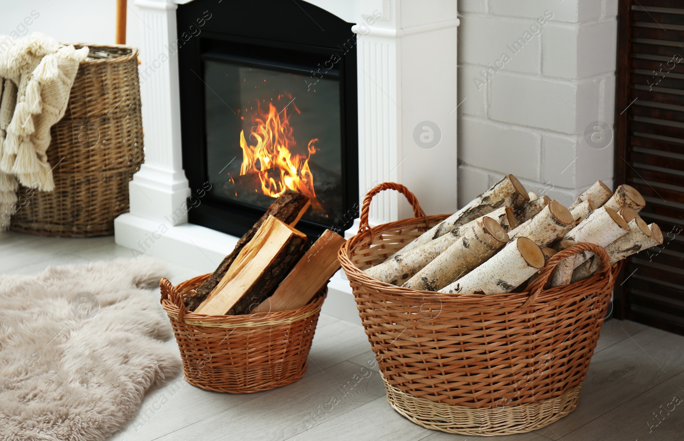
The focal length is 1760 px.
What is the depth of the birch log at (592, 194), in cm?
341.8
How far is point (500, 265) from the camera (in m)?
3.190
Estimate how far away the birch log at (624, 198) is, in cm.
336.8
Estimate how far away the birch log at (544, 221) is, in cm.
325.7
